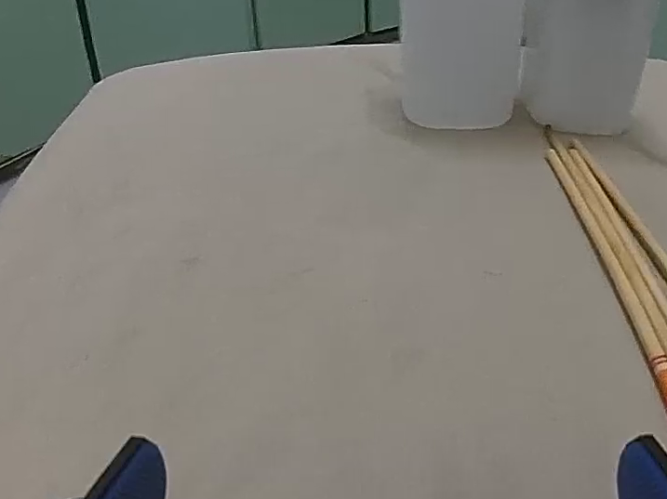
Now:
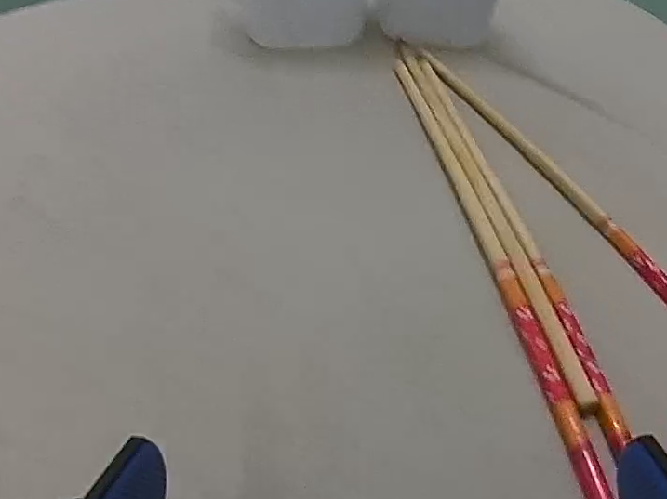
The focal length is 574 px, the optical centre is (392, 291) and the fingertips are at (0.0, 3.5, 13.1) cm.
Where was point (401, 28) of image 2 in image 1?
[548, 113]
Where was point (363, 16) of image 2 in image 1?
[513, 99]
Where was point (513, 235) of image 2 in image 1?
out of view
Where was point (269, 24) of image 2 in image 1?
[423, 104]
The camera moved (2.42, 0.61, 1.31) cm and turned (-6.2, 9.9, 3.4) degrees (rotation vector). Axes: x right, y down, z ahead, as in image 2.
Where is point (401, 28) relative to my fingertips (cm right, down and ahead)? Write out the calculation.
Same point in image 1: (548, 113)
Lens distortion: too large to triangulate
Depth by eye ≈ 29.4 cm
Right of the camera ≈ 0.5 cm
Down from the camera ≈ -14.6 cm
Offset = (right, down, depth) - fingertips = (0.5, -14.6, 29.4) - (0.0, 3.5, 13.1) = (0.5, -18.1, 16.3) cm
Would the fingertips close on that exact spot? no
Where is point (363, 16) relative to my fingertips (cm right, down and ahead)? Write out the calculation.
Same point in image 1: (513, 99)
Lens distortion: too large to triangulate
Depth by eye ≈ 29.5 cm
Right of the camera ≈ -1.6 cm
Down from the camera ≈ -15.4 cm
Offset = (right, down, depth) - fingertips = (-1.6, -15.4, 29.5) - (0.0, 3.5, 13.1) = (-1.6, -18.9, 16.4) cm
Would the fingertips close on that exact spot? no
